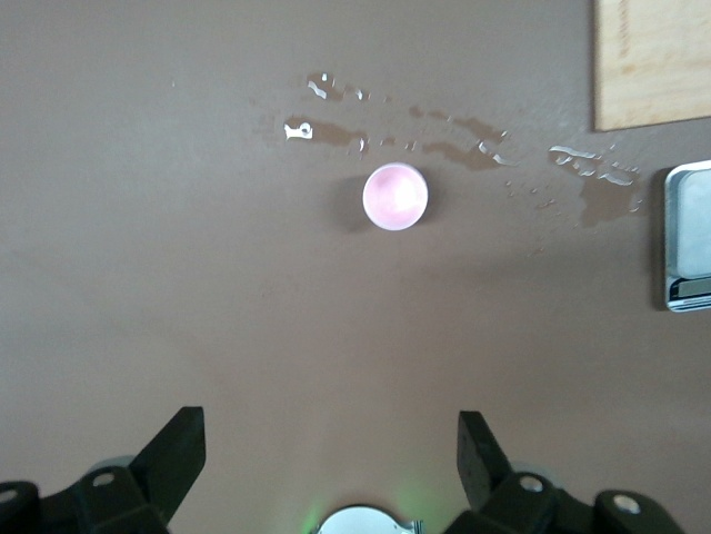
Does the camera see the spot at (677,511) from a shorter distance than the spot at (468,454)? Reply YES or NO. NO
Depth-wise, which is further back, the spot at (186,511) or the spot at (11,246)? spot at (186,511)
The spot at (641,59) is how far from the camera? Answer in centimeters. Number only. 53.3
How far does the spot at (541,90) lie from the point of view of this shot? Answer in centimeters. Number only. 55.6
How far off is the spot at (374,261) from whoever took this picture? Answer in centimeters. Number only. 61.7
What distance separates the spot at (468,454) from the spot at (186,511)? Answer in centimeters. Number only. 76.2
